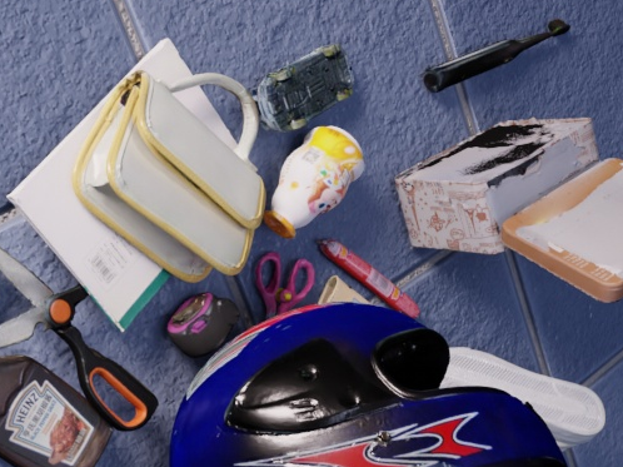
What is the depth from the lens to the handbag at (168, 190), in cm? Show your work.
Edge pixels: (190, 76), (190, 282)
Real size parallel to the image plane ≈ 17.2 cm
Apparent size = 282 - 76 = 206 px
Focal length ≈ 1150 px
Depth = focal length · real size / apparent size = 1150 · 17.2 / 206 = 96.0 cm
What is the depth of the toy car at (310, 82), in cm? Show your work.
Edge pixels: (259, 114), (351, 67)
Real size parallel to the image plane ≈ 9.4 cm
Apparent size = √((351 - 259)² + (114 - 67)²) = 103 px
Depth = focal length · real size / apparent size = 1150 · 9.4 / 103 = 105.0 cm
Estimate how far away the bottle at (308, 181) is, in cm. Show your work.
Edge pixels: (348, 132), (274, 231)
Real size parallel to the image plane ≈ 11.4 cm
Apparent size = √((348 - 274)² + (231 - 132)²) = 124 px
Depth = focal length · real size / apparent size = 1150 · 11.4 / 124 = 105.7 cm
